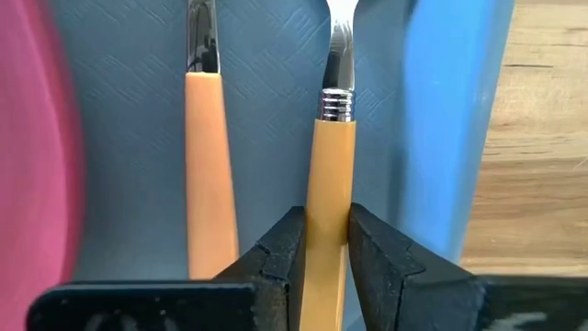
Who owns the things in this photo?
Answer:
Can't tell from the photo.
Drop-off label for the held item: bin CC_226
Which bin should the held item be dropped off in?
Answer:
It should go in bin CC_226.
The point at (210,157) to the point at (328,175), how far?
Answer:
38 millimeters.
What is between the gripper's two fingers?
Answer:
The orange handle of a metal utensil is between them.
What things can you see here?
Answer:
Two utensils with orange handles and metal necks, a pink curved-edge item, a blue-grey surface, a bright blue edge, some wood and a black gripper.
